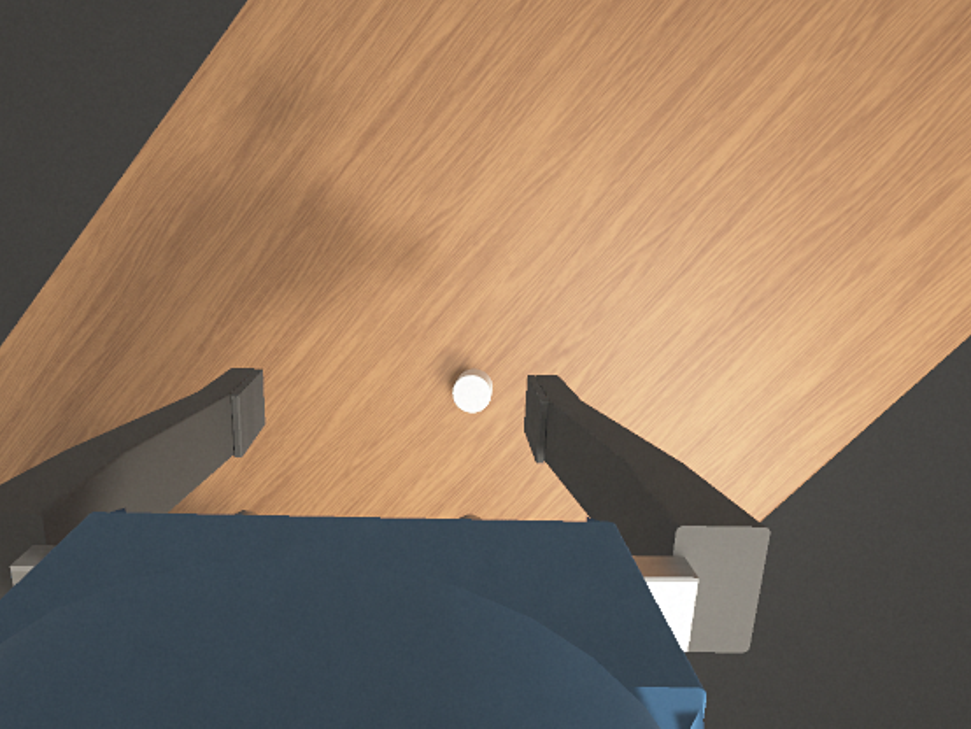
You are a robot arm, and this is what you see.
[request] Estimate the sideways and vertical offset of the point at (x=652, y=156) from the gripper's line of sight. Give it in cm. Leave out the unit. Use signs: + is right and up.
[reply] (+18.7, +8.8)
[request] Are my fingertips within 50 centimetres of the cylinder near (x=472, y=391)?
[reply] yes
[request] By how much should the gripper move forward to bring its tips level with the point at (x=603, y=311) in cm? Leave out the unit.
[reply] 27.9
[request] Compute the distance along the gripper's forward axis from the finger tips to the point at (x=652, y=156). Give it in cm. Leave out the unit.
[reply] 29.0
[request] Determine if the point at (x=603, y=311) is positioned left of the end effector.
[reply] no
